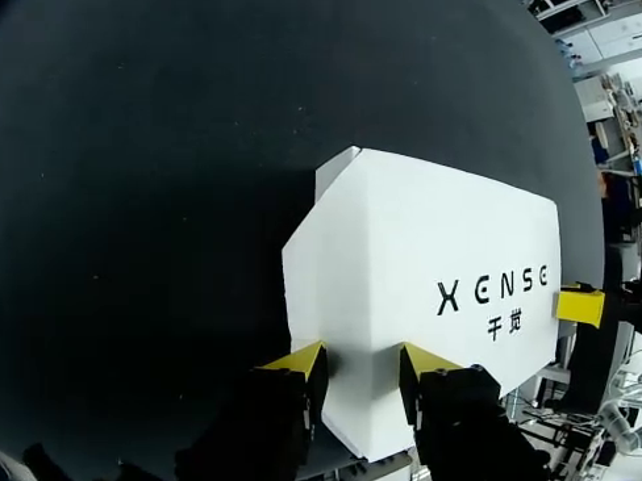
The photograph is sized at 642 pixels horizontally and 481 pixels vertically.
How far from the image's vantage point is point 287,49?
0.14 m

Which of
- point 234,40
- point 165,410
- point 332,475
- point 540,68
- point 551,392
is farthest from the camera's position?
point 551,392

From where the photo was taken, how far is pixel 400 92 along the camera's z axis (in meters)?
0.16

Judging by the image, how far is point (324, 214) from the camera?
0.11 m

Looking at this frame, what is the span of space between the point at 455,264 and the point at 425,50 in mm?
177

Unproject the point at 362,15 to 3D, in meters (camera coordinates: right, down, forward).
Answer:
(0.023, -0.169, 0.156)

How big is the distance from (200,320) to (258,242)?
4.6 cm

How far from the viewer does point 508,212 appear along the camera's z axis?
0.14 meters

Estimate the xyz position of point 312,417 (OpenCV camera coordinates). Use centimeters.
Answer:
(-0.5, 5.8, 7.9)

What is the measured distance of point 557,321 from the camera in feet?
0.59

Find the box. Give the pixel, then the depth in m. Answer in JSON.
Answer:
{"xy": [420, 267], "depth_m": 0.115}

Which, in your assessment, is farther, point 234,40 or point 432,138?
point 432,138

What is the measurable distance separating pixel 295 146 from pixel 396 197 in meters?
0.06

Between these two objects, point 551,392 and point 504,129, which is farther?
point 551,392

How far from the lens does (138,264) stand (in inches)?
4.19

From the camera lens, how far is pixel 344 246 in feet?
0.36

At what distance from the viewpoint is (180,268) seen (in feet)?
0.37

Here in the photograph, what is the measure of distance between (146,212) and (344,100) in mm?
120
